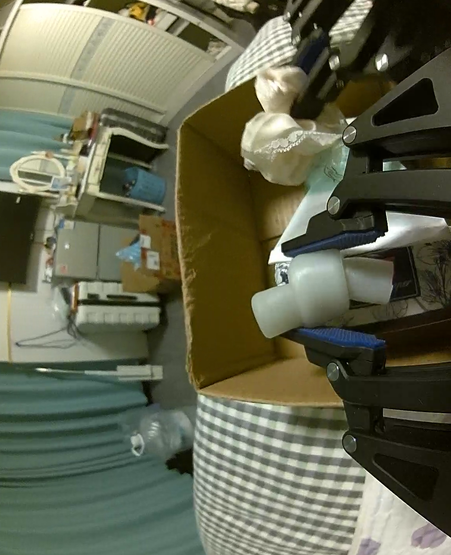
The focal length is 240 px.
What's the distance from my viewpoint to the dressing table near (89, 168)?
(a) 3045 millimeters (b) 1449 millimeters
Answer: (b)
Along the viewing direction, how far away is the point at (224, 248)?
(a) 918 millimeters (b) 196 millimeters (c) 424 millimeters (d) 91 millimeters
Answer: (b)
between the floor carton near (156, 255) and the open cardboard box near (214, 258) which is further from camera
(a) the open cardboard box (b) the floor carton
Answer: (b)
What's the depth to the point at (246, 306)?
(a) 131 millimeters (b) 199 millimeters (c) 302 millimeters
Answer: (b)
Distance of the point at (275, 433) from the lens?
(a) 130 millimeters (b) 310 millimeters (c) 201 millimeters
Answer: (c)
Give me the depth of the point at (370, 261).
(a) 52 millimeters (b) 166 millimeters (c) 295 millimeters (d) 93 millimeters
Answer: (d)
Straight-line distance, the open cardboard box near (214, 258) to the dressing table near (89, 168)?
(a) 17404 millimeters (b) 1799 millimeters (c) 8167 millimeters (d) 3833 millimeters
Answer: (b)
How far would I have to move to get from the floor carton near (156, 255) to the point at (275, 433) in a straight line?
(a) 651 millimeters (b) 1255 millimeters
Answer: (b)
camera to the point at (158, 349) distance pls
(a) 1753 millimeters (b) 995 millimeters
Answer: (a)
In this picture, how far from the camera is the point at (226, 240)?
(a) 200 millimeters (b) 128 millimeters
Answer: (a)
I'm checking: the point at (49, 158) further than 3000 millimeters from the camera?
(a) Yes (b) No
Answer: (b)
